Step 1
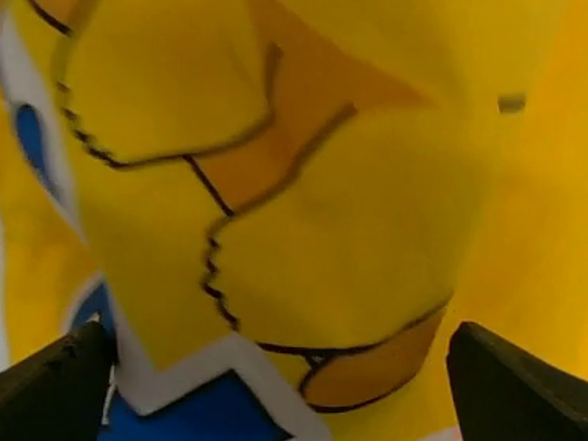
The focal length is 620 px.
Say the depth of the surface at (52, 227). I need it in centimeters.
22.1
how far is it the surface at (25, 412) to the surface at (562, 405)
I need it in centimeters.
8.4
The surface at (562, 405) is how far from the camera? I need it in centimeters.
9.1
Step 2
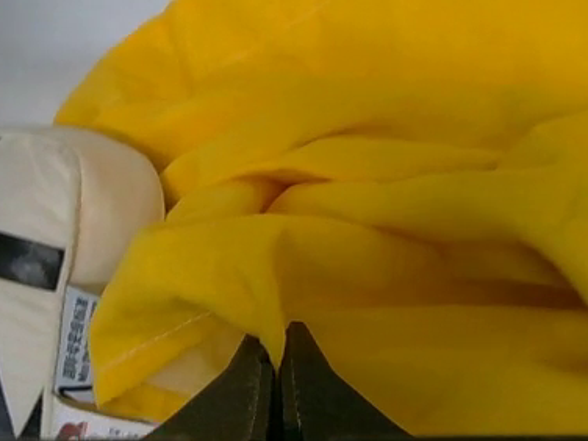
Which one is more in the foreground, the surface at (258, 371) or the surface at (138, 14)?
surface at (258, 371)
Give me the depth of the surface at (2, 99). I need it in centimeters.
33.1
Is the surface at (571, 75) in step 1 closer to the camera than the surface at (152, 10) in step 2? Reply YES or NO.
YES.
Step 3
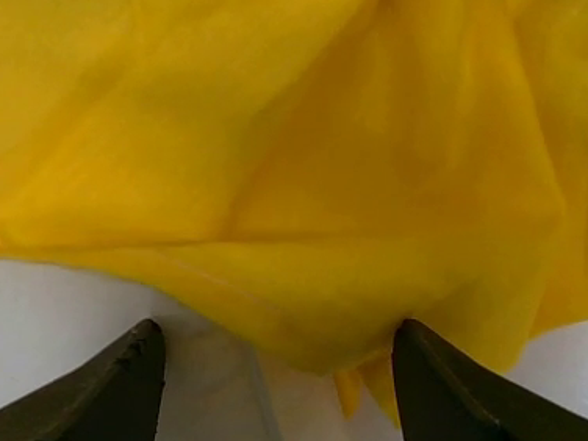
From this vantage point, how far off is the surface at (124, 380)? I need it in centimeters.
10.9
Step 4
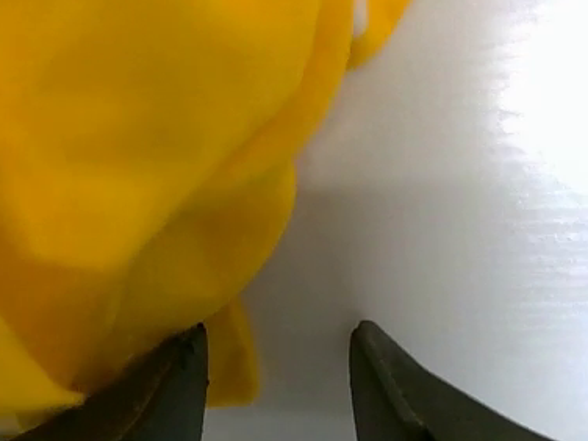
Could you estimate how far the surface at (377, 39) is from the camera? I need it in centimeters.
13.6
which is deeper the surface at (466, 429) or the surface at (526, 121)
surface at (526, 121)
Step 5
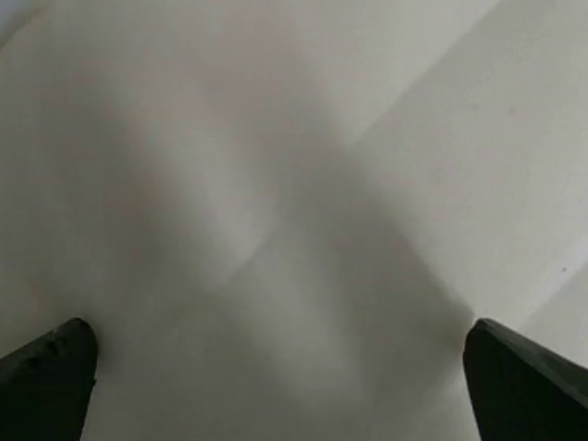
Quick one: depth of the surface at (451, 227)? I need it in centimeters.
16.0
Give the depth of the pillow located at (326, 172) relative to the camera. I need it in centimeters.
15.6
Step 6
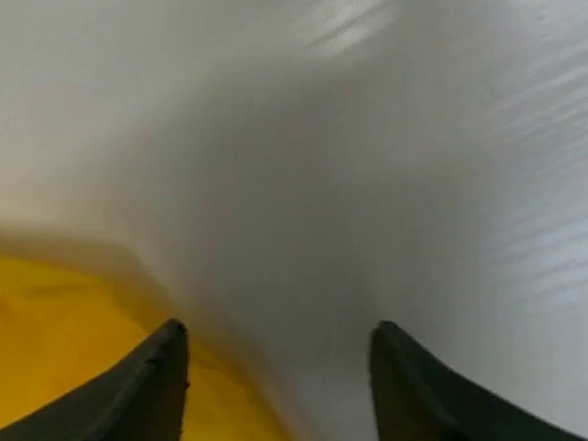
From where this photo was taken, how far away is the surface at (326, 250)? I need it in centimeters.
15.0
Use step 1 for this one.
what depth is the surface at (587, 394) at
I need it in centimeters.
9.6
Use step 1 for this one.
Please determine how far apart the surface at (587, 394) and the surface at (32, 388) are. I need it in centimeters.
9.0
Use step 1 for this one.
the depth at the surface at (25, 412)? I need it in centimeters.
9.8
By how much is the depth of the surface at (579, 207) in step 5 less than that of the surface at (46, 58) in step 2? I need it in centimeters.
15.2
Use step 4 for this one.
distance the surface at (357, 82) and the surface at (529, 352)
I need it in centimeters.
7.5
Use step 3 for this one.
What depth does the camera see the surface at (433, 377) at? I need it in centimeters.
10.9
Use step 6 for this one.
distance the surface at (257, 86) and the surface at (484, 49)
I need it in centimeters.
4.9
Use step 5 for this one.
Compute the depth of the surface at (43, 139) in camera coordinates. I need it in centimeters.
14.8
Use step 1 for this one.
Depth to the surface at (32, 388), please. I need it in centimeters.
10.1
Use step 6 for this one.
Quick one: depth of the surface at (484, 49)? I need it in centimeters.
13.0
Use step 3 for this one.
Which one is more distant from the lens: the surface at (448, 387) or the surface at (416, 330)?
surface at (416, 330)
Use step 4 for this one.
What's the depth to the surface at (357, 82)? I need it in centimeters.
14.1
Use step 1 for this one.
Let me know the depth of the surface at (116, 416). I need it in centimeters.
15.7
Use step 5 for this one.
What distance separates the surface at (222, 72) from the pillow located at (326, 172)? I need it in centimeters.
3.5
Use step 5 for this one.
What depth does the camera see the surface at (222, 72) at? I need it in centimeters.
15.1
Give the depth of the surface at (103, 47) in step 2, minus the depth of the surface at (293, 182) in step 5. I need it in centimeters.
14.3
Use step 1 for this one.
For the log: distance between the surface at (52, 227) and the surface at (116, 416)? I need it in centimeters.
9.0
